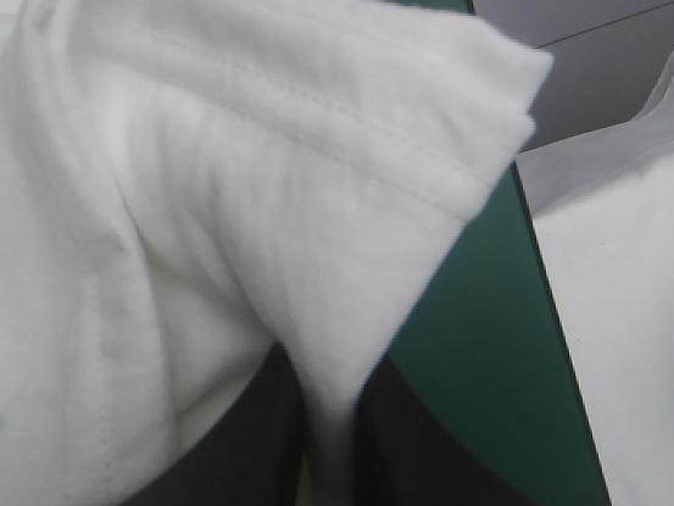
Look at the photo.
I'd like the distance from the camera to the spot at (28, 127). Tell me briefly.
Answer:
11.9 cm, roughly.
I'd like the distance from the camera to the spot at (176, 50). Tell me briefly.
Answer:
12.3 cm, roughly.
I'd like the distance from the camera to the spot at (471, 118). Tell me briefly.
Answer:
11.9 cm, roughly.
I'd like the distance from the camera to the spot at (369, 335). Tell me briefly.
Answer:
11.3 cm, roughly.
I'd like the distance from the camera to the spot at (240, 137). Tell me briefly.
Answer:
12.1 cm, roughly.
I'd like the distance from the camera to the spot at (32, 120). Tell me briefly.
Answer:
11.8 cm, roughly.
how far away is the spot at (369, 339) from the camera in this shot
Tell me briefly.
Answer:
11.3 cm from the camera.
